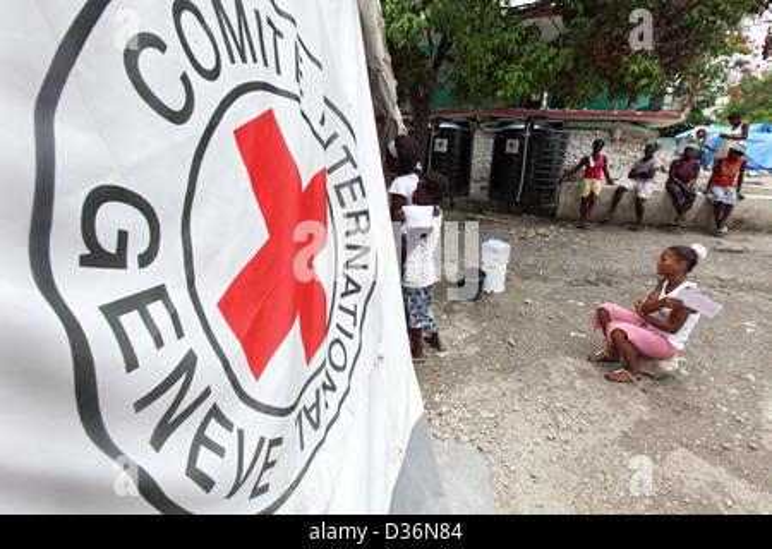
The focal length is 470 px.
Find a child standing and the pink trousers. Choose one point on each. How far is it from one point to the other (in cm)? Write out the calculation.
Child standing: at (422, 266), depth ≈ 289.7 cm
Pink trousers: at (635, 331), depth ≈ 295.0 cm
Difference in the image plane ≈ 139.2 cm
Depth difference = 295.0 − 289.7 = 5.3 cm
Total distance = √(difference in the image plane² + depth difference²) = √(139.2² + 5.3²) = 139.3 cm
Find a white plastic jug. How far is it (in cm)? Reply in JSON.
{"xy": [494, 265], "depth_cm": 406.5}
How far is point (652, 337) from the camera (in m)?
2.918
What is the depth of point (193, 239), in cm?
117.0
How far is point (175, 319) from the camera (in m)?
1.141
